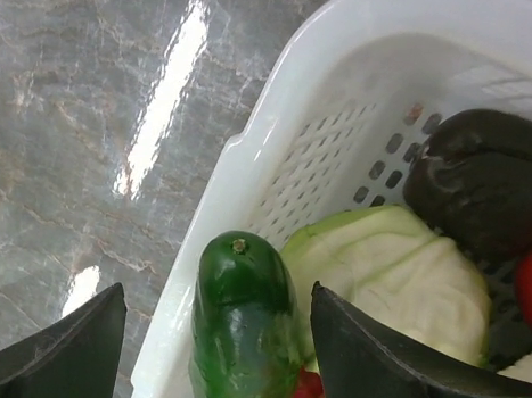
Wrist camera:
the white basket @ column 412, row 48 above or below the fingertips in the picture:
above
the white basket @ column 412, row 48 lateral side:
right
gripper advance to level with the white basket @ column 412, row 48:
3.1 cm
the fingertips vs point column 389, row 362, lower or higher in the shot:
higher
